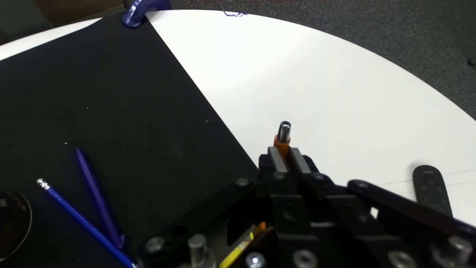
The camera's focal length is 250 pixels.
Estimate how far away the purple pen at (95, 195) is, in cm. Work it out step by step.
Actual size ≈ 13.5 cm
Edge pixels: (75, 152), (121, 248)
Size in the image = √((121 - 75)² + (248 - 152)²) = 106 px
Distance from the camera = focal length × actual size / size in the image = 250 × 13.5 / 106 = 31.8 cm
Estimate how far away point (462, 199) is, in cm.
39.9
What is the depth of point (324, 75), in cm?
43.9
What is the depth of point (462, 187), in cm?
40.6
